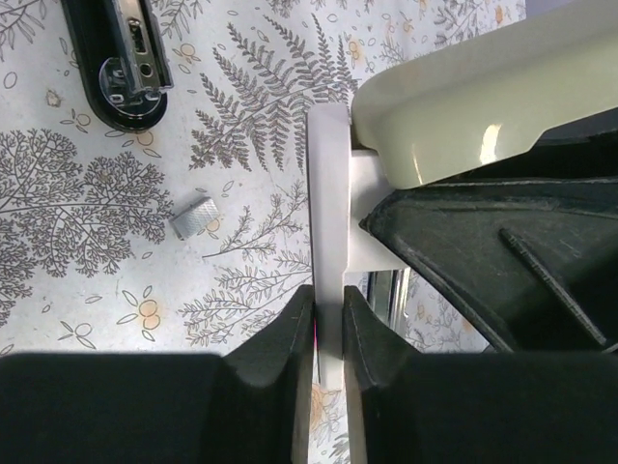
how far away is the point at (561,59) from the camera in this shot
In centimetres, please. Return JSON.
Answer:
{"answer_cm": 8.1}
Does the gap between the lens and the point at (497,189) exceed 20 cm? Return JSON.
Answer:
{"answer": false}
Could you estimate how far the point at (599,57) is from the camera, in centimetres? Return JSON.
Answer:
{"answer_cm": 8.0}
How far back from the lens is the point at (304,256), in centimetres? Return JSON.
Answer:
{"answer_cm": 29.9}
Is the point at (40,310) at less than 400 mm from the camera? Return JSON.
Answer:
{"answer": true}
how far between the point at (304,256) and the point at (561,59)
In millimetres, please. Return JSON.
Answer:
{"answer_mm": 231}
